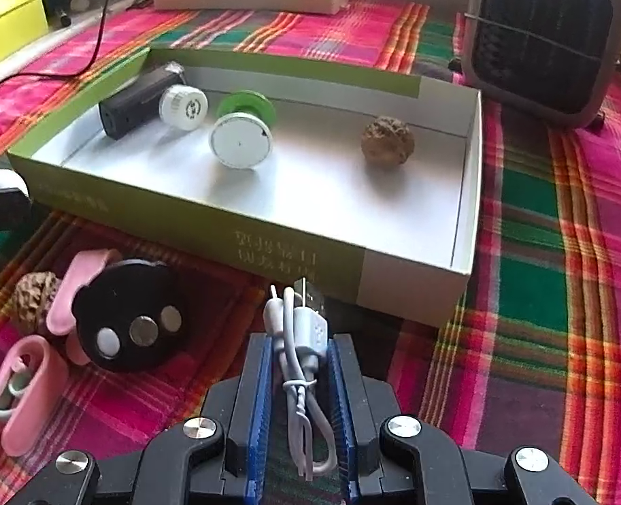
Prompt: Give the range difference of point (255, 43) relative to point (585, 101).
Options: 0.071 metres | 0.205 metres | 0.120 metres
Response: 0.120 metres

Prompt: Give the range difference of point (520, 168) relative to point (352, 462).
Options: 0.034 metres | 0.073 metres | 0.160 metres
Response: 0.160 metres

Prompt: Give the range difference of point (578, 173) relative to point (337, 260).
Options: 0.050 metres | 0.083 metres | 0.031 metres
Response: 0.083 metres

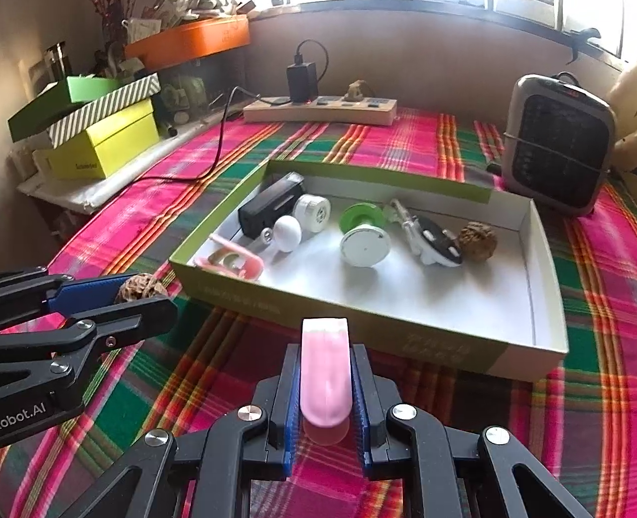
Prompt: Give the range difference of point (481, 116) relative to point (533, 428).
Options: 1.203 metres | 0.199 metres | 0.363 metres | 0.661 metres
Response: 0.363 metres

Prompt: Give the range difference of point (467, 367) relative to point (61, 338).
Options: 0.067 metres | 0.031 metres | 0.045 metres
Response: 0.067 metres

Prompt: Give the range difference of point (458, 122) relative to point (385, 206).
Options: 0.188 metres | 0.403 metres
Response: 0.188 metres

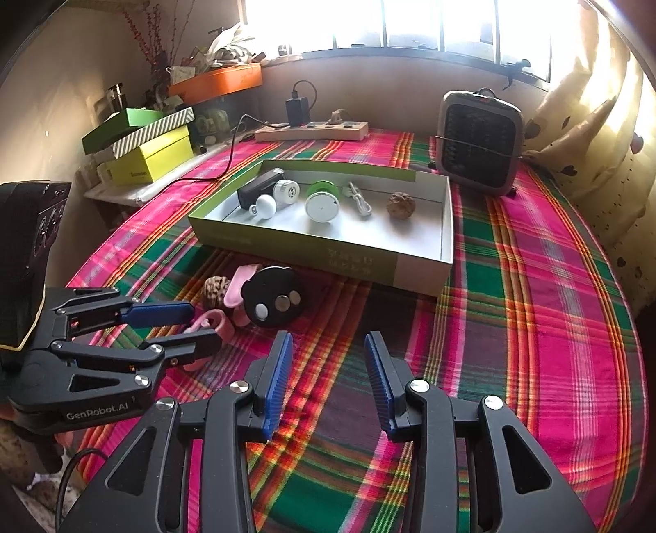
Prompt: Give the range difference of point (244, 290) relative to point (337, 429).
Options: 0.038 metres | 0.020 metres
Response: 0.038 metres

